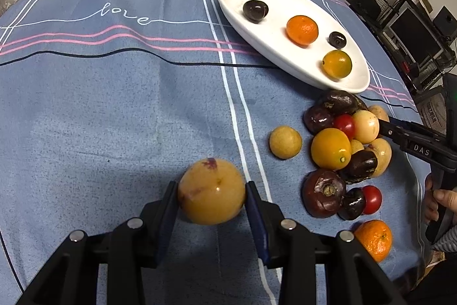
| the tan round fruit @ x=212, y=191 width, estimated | 3.8 cm |
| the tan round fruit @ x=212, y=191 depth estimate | 10.2 cm |
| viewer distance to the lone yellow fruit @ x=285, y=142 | 14.9 cm |
